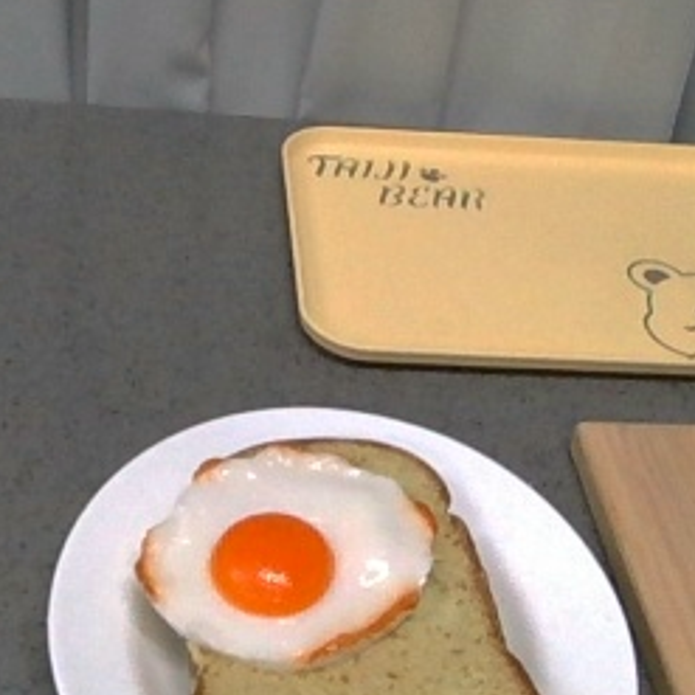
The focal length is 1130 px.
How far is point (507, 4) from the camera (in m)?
0.71
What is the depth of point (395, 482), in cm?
41.2
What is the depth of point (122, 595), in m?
0.39
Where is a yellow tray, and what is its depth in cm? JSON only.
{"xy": [445, 249], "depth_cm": 63.6}
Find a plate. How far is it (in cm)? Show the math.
Position in the image: (119, 668)
Edges: (52, 658), (634, 658)
Apparent span = 634 - 52 = 582 px
Physical span ≈ 19.5 cm
Distance = focal length * physical span / apparent span = 1130 * 19.5 / 582 = 37.9 cm
